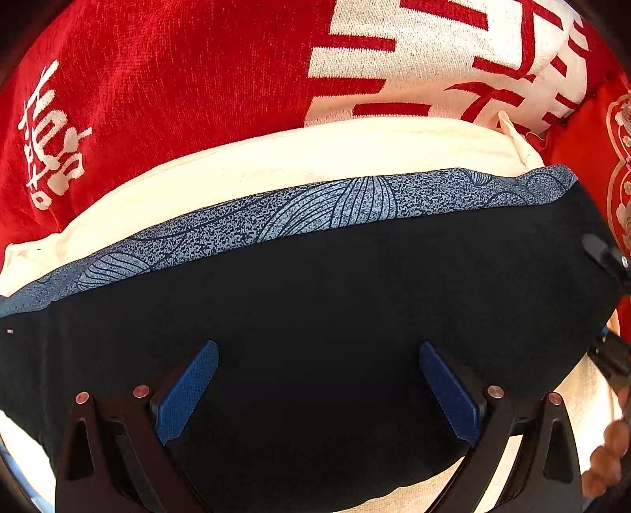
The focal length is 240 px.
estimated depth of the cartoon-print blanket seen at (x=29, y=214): Cartoon-print blanket not found.
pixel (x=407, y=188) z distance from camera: 14cm.
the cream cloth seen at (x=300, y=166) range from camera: 16cm.
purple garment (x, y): Not in this picture.
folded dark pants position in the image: (x=316, y=316)
